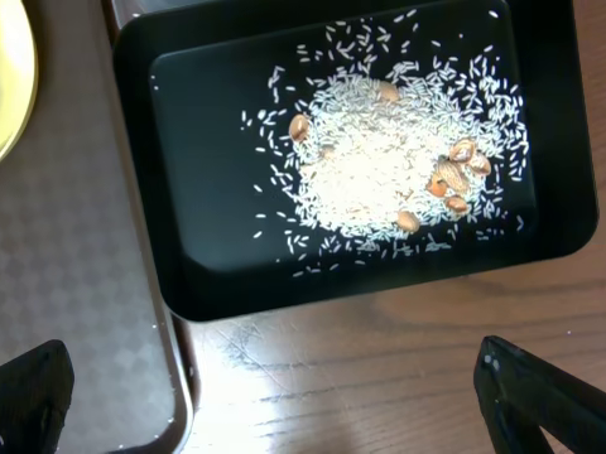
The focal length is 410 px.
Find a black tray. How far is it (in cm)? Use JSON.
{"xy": [193, 189], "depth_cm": 28.4}
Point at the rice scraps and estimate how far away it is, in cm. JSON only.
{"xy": [383, 164], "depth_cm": 27.5}
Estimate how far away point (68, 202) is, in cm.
28.5
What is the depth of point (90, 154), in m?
0.283
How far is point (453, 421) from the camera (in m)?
0.300
